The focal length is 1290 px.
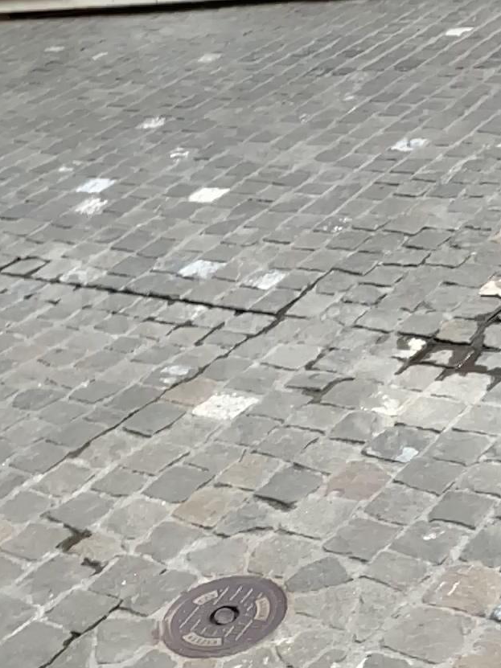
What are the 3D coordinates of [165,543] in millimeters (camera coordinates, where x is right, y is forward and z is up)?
(-139, 2201, -342)

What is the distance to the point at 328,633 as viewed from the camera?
1892 millimetres

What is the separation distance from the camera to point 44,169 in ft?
14.1

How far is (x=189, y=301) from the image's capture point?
313 cm

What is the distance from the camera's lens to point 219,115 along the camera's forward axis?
4470mm

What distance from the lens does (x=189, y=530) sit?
223cm

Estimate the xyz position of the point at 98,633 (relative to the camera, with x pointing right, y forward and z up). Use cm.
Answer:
(-22, 199, -44)

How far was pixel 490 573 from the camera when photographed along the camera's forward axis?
6.41 ft

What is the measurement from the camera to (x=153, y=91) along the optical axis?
4861mm

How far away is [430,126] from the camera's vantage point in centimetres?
395

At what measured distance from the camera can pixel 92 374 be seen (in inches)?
113

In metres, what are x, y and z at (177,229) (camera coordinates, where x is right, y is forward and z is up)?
(-0.20, 3.60, 0.29)
